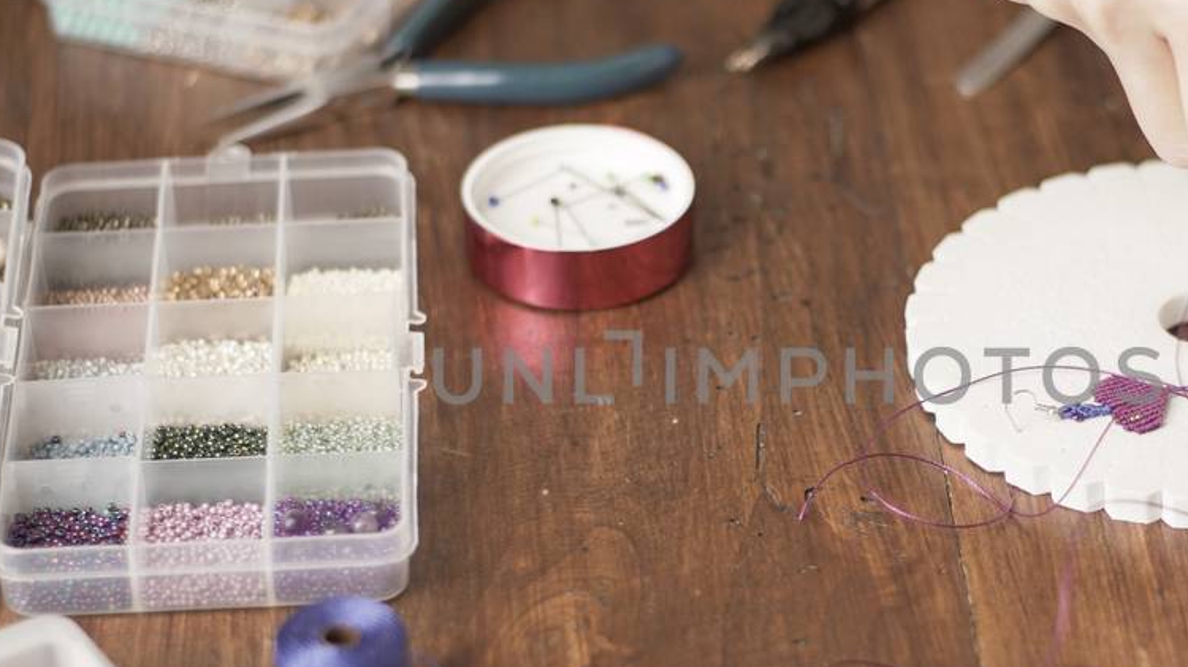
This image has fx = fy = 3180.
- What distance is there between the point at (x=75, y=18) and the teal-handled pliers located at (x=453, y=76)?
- 11.6 cm
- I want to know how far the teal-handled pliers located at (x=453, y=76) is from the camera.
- 89.8 cm
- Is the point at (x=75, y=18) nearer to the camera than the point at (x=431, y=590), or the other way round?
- The point at (x=431, y=590)
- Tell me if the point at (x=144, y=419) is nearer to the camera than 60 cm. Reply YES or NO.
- NO
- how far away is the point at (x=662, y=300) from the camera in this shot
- 84.7 cm
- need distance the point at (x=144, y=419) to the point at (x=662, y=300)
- 14.4 cm
